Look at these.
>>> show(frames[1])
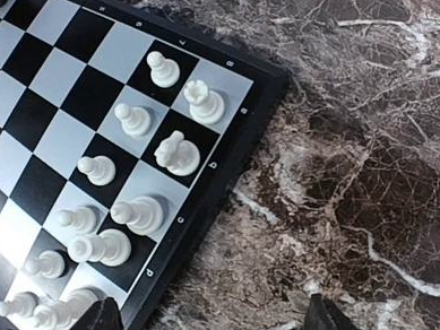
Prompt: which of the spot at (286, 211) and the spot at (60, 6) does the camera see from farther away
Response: spot at (60, 6)

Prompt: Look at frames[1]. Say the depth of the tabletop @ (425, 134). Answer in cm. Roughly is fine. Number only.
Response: 19

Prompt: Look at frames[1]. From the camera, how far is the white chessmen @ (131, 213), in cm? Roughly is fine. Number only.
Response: 17

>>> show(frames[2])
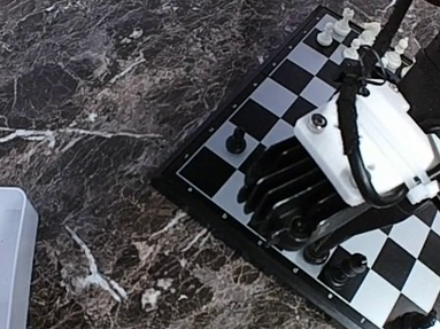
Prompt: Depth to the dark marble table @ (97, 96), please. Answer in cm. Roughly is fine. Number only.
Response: 33

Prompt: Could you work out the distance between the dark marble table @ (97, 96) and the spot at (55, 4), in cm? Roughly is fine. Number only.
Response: 15

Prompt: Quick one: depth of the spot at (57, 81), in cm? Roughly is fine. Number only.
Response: 34

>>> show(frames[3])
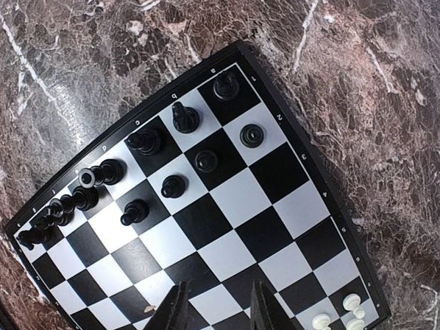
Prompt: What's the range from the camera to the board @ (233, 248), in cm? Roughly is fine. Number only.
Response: 17

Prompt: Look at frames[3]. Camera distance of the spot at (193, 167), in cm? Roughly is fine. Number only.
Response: 17

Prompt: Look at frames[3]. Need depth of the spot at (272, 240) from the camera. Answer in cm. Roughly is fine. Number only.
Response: 17

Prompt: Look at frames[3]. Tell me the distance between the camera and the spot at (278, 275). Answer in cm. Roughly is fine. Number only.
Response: 17

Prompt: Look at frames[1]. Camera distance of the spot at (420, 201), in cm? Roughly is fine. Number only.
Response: 19

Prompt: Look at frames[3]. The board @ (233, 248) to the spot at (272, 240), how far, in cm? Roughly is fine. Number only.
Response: 3

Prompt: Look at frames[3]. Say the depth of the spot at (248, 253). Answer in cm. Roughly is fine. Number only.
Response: 17

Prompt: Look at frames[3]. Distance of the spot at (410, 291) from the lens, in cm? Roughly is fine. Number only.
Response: 19

